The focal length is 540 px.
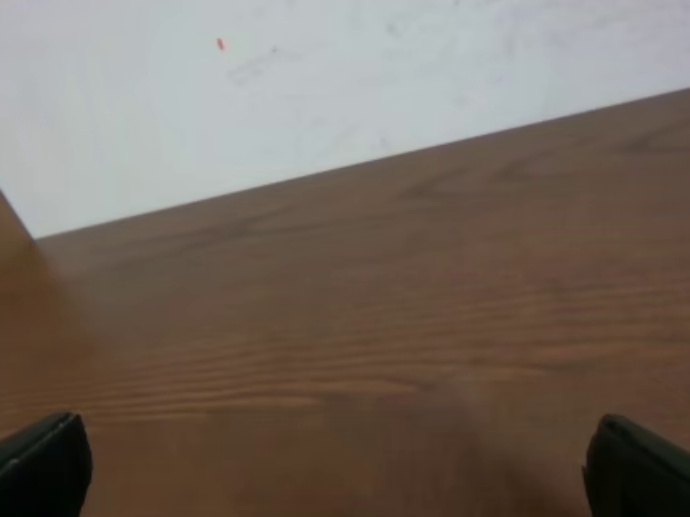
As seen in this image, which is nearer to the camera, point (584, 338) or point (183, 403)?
point (584, 338)

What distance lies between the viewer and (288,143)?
621 millimetres

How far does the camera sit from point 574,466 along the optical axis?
0.26m

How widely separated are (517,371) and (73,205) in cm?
60.0

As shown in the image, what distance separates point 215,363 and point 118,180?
366 millimetres

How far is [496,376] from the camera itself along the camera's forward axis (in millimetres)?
317

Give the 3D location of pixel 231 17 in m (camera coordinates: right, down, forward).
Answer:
(-0.117, -0.248, 0.549)

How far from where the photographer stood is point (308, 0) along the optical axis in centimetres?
53.6

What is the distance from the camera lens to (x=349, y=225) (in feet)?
1.68

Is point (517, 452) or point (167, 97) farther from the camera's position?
point (167, 97)

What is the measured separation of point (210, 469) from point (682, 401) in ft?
0.84

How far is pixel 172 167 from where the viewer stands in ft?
2.12

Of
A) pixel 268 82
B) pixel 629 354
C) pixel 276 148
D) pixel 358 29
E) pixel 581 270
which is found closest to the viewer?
pixel 629 354

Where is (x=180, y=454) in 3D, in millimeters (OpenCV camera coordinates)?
(-102, 122, 334)

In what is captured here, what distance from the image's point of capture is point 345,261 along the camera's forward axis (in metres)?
0.46

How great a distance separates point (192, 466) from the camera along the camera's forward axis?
32.4 centimetres

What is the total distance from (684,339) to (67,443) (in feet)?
1.03

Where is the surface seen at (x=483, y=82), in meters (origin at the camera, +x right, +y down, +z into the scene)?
(0.144, -0.185, 0.566)

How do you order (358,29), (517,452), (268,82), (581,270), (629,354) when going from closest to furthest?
(517,452), (629,354), (581,270), (358,29), (268,82)

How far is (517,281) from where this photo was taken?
1.247ft

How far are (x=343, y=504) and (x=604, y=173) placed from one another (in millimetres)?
352

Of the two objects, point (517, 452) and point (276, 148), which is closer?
point (517, 452)

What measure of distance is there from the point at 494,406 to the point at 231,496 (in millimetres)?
153
